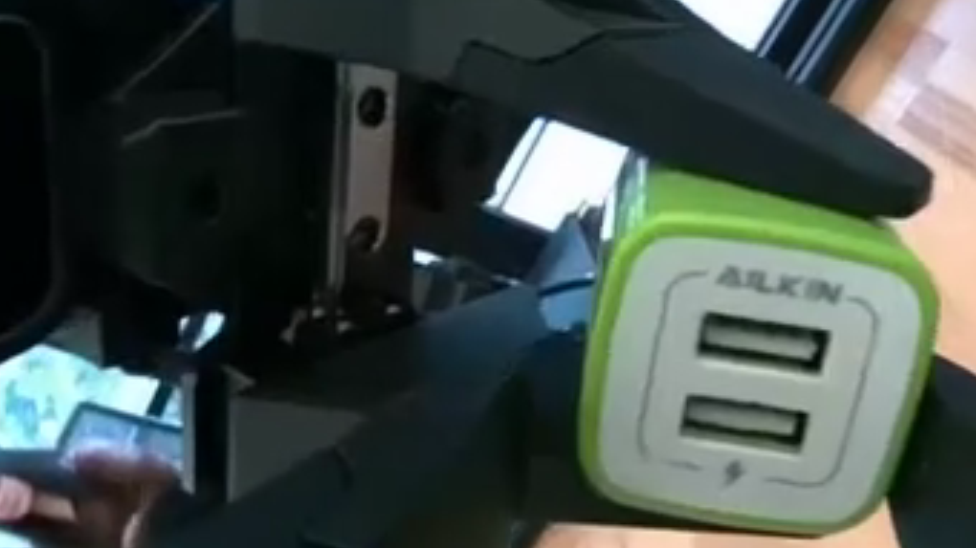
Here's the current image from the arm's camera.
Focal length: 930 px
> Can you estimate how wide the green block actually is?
32 mm
